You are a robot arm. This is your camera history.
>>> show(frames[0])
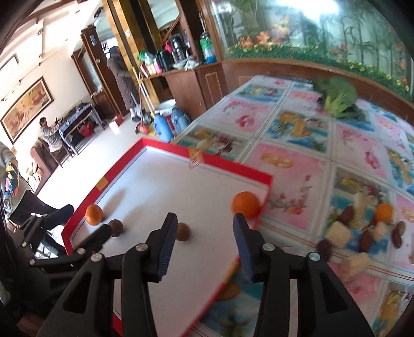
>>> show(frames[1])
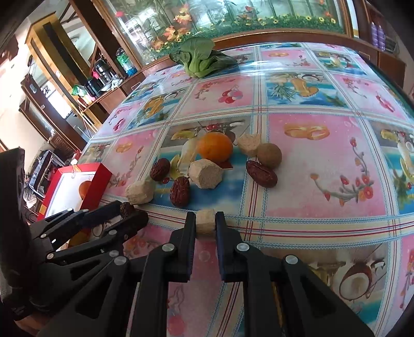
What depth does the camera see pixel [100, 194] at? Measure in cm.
21.3 centimetres.
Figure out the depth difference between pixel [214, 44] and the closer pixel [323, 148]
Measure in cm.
14.0 centimetres.
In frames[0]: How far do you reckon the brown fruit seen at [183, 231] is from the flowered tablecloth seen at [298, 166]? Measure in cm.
19.3 centimetres.
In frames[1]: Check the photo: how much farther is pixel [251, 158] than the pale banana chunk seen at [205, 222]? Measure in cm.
4.2 centimetres.
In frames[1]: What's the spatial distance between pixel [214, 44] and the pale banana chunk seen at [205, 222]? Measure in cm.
36.1 centimetres.
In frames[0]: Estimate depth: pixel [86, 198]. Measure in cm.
23.4 centimetres.
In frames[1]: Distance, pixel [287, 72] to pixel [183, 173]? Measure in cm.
26.7 centimetres.
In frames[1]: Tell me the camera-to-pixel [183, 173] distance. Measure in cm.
17.7 centimetres.
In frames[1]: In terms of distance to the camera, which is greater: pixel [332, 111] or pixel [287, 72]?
Pixel [287, 72].
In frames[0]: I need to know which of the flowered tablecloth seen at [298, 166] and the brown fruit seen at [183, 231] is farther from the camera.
The flowered tablecloth.
